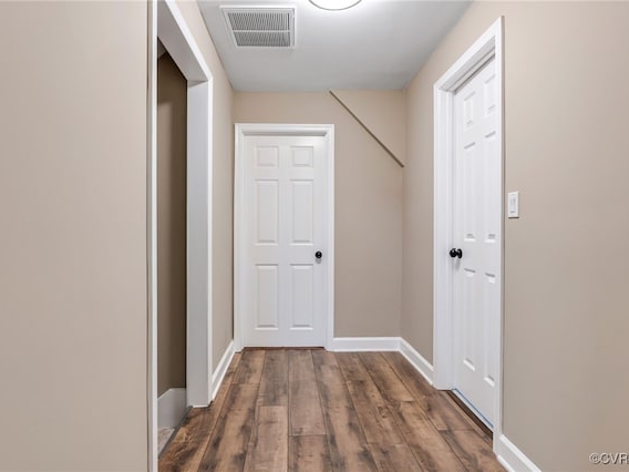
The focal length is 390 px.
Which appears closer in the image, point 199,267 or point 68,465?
point 68,465

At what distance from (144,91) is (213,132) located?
1.17 metres

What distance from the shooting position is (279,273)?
11.8 feet

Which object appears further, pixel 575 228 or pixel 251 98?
pixel 251 98

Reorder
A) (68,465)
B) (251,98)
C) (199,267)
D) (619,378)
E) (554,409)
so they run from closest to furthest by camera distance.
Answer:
1. (68,465)
2. (619,378)
3. (554,409)
4. (199,267)
5. (251,98)

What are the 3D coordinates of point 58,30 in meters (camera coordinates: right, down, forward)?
(-0.57, -0.46, 0.87)

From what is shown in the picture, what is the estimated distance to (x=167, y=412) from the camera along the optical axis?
237 cm

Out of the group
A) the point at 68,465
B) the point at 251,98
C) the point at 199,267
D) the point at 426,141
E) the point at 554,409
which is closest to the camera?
the point at 68,465

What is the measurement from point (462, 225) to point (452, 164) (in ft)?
1.40

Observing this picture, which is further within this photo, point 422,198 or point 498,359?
point 422,198

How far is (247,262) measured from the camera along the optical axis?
357 cm

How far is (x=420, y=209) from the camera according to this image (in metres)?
3.09

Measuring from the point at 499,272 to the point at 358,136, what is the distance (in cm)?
205

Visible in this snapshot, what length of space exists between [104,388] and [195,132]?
163 centimetres

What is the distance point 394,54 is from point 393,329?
2260 mm

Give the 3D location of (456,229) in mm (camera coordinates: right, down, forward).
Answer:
(934, -40, 2623)

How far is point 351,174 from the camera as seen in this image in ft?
11.6

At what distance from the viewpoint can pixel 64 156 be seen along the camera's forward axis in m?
0.90

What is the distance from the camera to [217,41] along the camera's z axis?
2555 millimetres

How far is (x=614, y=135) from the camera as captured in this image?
1.23 metres

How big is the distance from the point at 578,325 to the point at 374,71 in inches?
92.9

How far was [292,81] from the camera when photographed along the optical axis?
323cm

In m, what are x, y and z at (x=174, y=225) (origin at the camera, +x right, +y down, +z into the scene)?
(-0.86, -0.06, 2.41)
